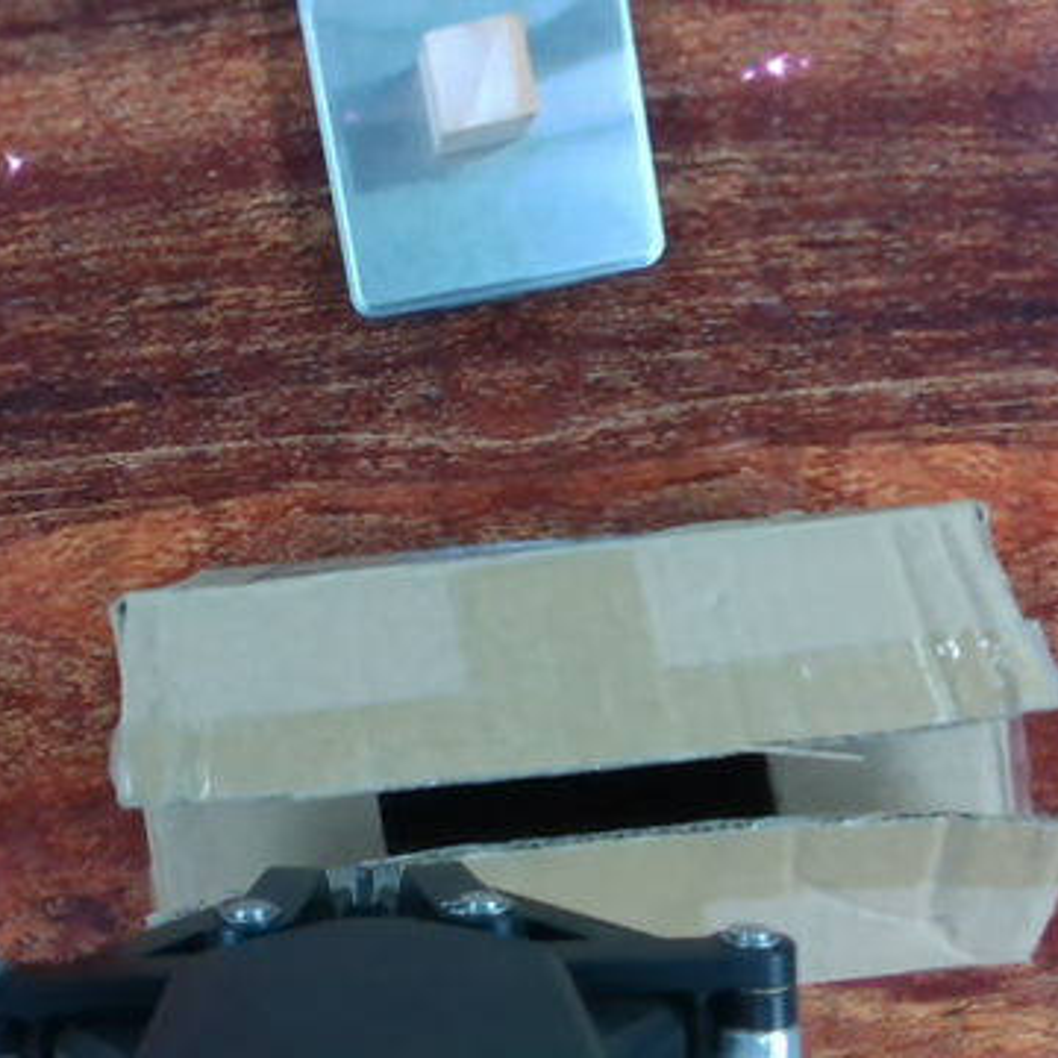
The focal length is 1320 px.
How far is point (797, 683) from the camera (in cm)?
29.7
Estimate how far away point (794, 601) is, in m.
0.308
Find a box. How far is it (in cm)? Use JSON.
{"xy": [674, 721], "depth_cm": 29.5}
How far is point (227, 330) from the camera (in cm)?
45.7
